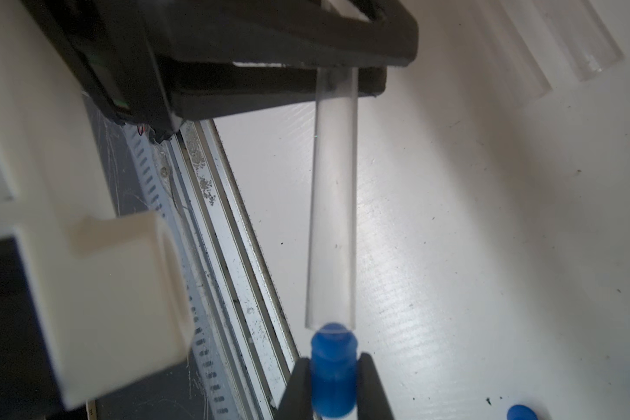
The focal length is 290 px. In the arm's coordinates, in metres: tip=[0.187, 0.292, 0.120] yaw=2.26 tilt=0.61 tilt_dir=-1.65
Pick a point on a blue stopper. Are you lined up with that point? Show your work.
Blue stopper: pixel (334, 341)
Where the gripper would land if lowered straight down: (403, 281)
Error right in the image ≈ 0.005 m (measured in the arm's xy plane; from this camera angle, the point appears left of the landing spot)
Error up in the image ≈ 0.014 m (measured in the arm's xy plane; from this camera angle, the point appears below the landing spot)
Image right, in the arm's axes = (cos(yaw), sin(yaw)) = (cos(2.26), sin(2.26)) = (-0.636, 0.772)
Image up, in the arm's axes = (-sin(yaw), cos(yaw)) = (-0.772, -0.636)
Move = error right · image right + error up · image up = 0.005 · (-0.636, 0.772) + 0.014 · (-0.772, -0.636) = (-0.014, -0.005) m
Goal = tip + move = (0.187, 0.292) + (-0.014, -0.005) = (0.173, 0.287) m
Distance to move = √((-0.014)² + (-0.005)²) = 0.015 m
Lined up (within 0.02 m)? 0.015 < 0.02, so yes
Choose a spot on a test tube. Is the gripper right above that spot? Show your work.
Test tube: pixel (589, 47)
Where the gripper would land if lowered straight down: (403, 281)
Error right in the image ≈ 0.091 m
Error up in the image ≈ 0.123 m
Image right, in the arm's axes = (cos(yaw), sin(yaw)) = (cos(2.26), sin(2.26)) = (-0.636, 0.772)
Image up, in the arm's axes = (-sin(yaw), cos(yaw)) = (-0.772, -0.636)
Move = error right · image right + error up · image up = 0.091 · (-0.636, 0.772) + 0.123 · (-0.772, -0.636) = (-0.153, -0.008) m
Goal = tip + move = (0.187, 0.292) + (-0.153, -0.008) = (0.034, 0.284) m
Distance to move = √((-0.153)² + (-0.008)²) = 0.153 m
Lined up (within 0.02 m)? 0.153 ≥ 0.02, so no
